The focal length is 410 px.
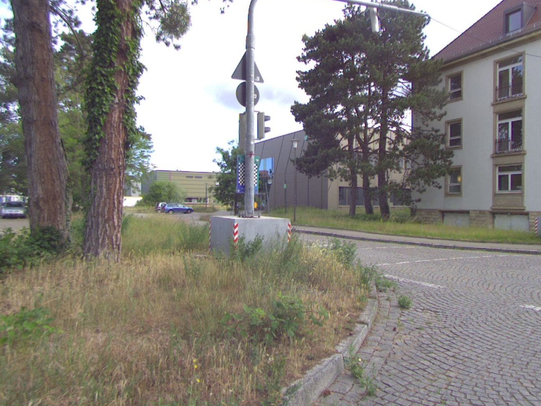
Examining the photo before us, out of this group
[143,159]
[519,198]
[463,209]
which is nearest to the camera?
[519,198]

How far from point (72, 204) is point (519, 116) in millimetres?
28705

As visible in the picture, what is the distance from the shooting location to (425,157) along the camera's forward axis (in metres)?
34.1

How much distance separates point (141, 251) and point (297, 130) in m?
45.2

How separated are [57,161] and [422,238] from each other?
1464 centimetres

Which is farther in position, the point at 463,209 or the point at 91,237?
the point at 463,209

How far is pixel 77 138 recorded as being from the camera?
7302 mm

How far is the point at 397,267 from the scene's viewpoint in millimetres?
9581

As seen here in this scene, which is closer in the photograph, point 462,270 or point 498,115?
point 462,270

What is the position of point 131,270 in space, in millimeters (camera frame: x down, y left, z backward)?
(1098, 2348, -6874)

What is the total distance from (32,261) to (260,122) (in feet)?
17.9

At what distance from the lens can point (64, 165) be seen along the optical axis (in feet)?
26.4

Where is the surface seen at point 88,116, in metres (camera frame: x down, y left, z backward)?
(-1.47, 3.23, -7.19)

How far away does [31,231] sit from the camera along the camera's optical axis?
294 inches

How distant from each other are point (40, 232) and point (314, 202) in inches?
1627

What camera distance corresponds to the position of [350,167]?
2823cm

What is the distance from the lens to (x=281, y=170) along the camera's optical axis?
54668mm

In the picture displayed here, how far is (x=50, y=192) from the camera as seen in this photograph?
7725 millimetres

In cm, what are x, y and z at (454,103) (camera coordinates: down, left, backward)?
(-728, -1401, -3173)

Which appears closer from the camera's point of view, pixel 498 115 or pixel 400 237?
pixel 400 237

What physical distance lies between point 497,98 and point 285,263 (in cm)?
2793

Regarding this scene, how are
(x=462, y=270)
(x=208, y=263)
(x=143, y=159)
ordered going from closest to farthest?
(x=208, y=263), (x=462, y=270), (x=143, y=159)

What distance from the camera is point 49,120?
7536mm
